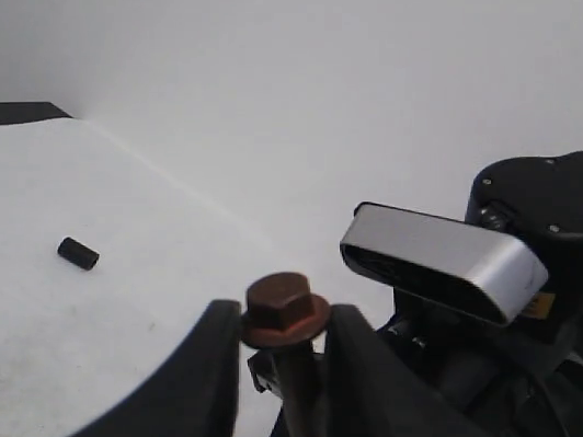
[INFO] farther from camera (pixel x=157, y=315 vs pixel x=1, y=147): Pixel x=1, y=147
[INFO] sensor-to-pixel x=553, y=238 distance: 7.7 inches
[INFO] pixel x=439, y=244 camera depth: 7.3 inches
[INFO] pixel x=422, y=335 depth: 8.9 inches
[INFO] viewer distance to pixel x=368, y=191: 26.9 inches
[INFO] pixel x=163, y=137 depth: 29.7 inches
